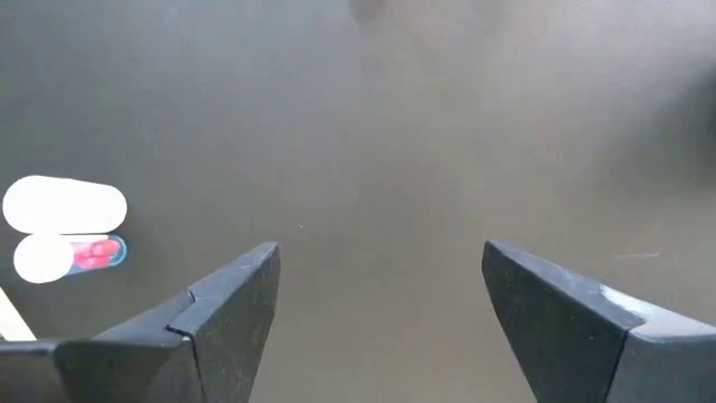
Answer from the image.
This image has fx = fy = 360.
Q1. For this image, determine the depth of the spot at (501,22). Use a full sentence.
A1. From the lens, the spot at (501,22) is about 10.8 inches away.

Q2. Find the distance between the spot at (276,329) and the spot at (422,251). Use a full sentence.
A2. The actual distance between the spot at (276,329) and the spot at (422,251) is close to 4.6 inches.

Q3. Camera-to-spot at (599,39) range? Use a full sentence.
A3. The estimated depth of the spot at (599,39) from the camera is 10.8 inches.

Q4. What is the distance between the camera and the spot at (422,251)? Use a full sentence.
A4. In this image, the depth of the spot at (422,251) is roughly 10.3 inches.

